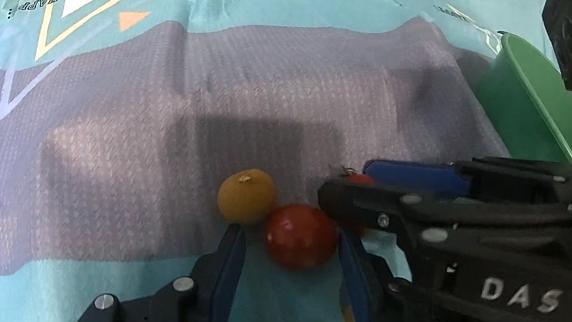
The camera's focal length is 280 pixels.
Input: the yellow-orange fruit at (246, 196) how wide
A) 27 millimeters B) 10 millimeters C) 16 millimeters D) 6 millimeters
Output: A) 27 millimeters
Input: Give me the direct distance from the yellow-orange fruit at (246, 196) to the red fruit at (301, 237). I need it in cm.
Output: 2.9 centimeters.
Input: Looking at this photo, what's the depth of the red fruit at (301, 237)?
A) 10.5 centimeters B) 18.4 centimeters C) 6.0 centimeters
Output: A) 10.5 centimeters
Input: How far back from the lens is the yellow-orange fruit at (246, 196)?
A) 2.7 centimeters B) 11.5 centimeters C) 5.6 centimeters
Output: B) 11.5 centimeters
